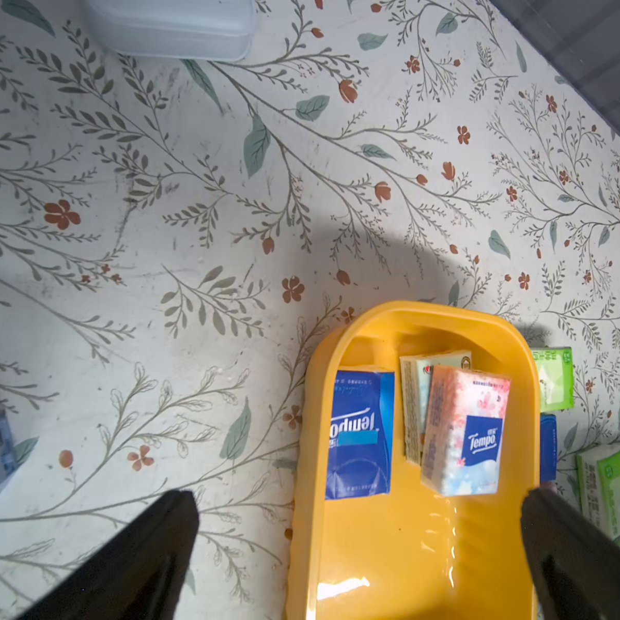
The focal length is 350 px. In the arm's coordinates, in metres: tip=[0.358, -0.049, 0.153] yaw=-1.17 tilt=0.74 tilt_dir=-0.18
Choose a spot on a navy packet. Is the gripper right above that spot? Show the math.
Navy packet: at (362, 418)
Where the gripper would land: (254, 424)
Offset right in the picture ≈ 0.056 m
Offset up in the picture ≈ 0.004 m
Picture right, in the arm's axes = (cos(yaw), sin(yaw)) = (cos(-1.17), sin(-1.17)) = (0.390, -0.921)
Picture up, in the arm's axes = (-sin(yaw), cos(yaw)) = (0.921, 0.390)
Move = offset right × picture right + offset up × picture up = 0.056 × (0.390, -0.921) + 0.004 × (0.921, 0.390) = (0.026, -0.050) m
New position = tip + move = (0.358, -0.049) + (0.026, -0.050) = (0.384, -0.099) m
Distance to move = √(0.026² + (-0.050)²) = 0.056 m
Lined up (within 0.02 m)? 0.056 ≥ 0.02, so no
